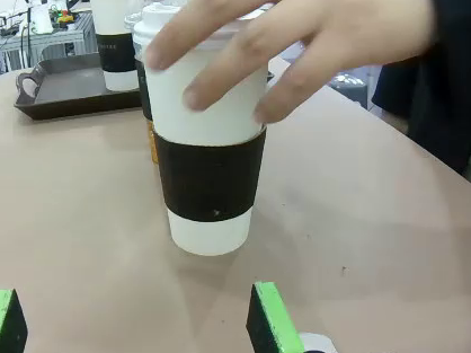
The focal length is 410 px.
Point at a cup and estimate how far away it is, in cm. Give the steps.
Position in the image: (209, 149)
Endpoints: (155, 142), (264, 130)
Apparent size = √((264 − 155)² + (142 − 130)²) = 110 px
Physical size ≈ 7.1 cm
Depth = focal length × physical size ÷ apparent size = 410 × 7.1 ÷ 110 = 26.5 cm
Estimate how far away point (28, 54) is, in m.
2.24
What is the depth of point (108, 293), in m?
0.26
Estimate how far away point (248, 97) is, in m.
0.23
